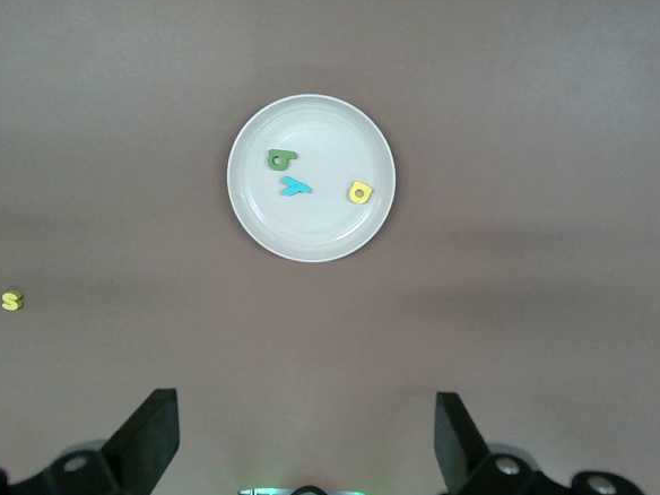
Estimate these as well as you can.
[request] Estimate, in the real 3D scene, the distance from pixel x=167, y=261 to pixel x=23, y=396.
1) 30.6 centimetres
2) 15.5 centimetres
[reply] 1) 30.6 centimetres
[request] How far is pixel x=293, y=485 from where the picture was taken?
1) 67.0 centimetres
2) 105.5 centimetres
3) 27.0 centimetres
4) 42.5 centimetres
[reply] 1) 67.0 centimetres
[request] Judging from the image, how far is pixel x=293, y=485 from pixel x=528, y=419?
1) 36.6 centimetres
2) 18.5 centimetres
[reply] 1) 36.6 centimetres
